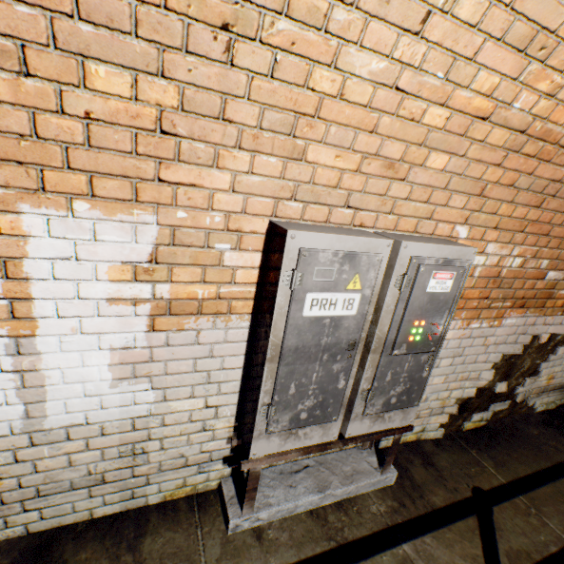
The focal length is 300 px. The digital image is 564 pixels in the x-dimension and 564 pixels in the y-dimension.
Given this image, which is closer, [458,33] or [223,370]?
[458,33]

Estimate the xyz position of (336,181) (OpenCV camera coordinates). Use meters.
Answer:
(0.27, -0.51, 1.53)

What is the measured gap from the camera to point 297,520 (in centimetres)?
205

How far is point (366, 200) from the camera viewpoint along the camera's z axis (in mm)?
1652

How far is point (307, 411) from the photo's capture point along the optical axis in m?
1.74

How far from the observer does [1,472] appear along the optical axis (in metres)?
1.53

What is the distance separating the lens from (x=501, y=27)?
4.10ft

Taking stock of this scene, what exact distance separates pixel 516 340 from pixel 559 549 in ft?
5.06

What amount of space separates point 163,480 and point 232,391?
0.75 metres

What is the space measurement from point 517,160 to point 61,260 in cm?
248

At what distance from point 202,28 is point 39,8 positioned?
0.46m

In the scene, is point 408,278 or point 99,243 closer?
point 99,243

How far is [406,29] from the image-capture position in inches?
46.1

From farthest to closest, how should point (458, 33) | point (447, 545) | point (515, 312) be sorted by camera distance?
point (515, 312)
point (447, 545)
point (458, 33)

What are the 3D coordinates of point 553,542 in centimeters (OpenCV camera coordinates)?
(193, 186, 221)

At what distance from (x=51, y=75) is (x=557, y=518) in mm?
4069

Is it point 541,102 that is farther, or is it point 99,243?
point 541,102

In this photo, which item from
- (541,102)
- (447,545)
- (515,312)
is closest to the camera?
(541,102)

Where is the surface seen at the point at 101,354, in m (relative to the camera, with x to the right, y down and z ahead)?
(-0.89, 0.36, 1.49)

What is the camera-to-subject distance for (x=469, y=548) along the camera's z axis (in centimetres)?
207

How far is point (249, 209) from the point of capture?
1449 mm

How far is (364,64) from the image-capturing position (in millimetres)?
1224

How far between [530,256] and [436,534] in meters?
2.17
